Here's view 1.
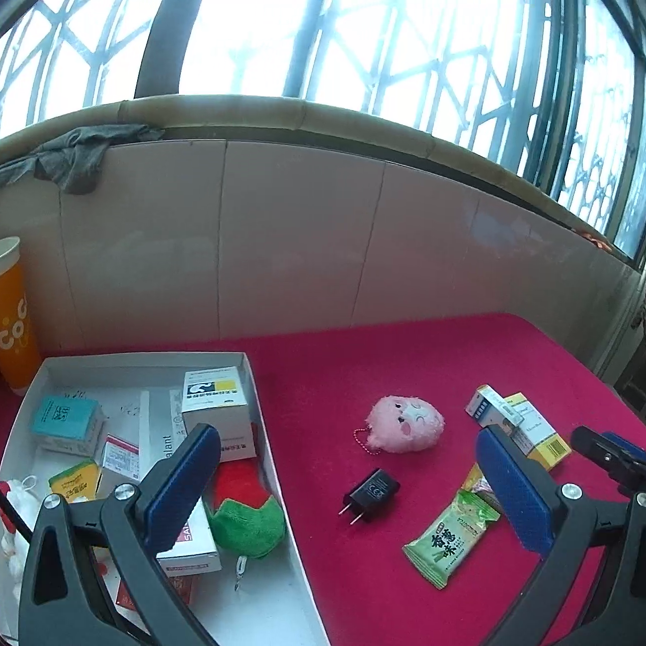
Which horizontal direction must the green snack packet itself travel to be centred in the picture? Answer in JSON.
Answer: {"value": "left"}
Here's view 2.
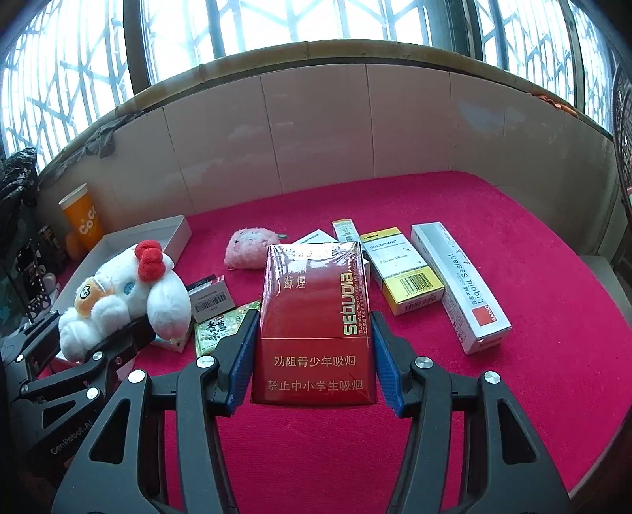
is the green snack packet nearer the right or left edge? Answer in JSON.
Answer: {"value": "left"}
